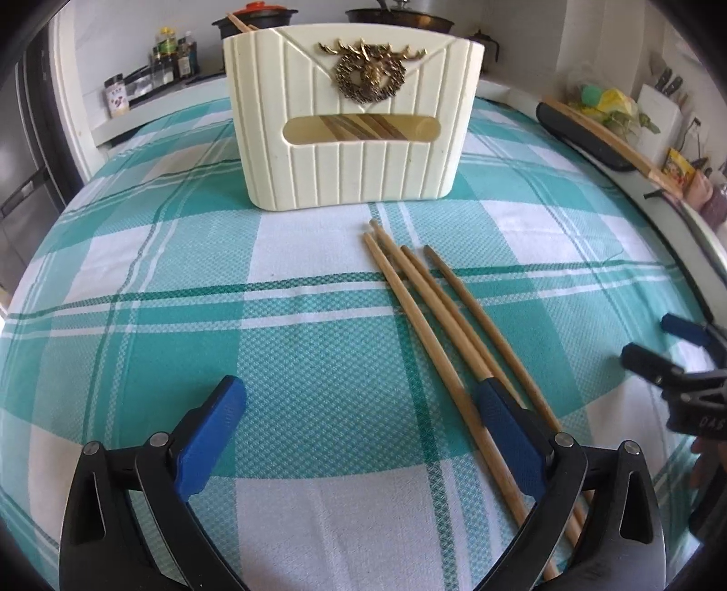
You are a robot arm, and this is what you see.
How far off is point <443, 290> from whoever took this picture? ~0.146 meters
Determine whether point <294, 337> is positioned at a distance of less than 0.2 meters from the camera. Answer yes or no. Yes
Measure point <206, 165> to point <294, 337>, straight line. ~0.226 meters
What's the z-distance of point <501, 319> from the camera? ~0.136 meters
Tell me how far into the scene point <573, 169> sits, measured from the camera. ~0.296 meters
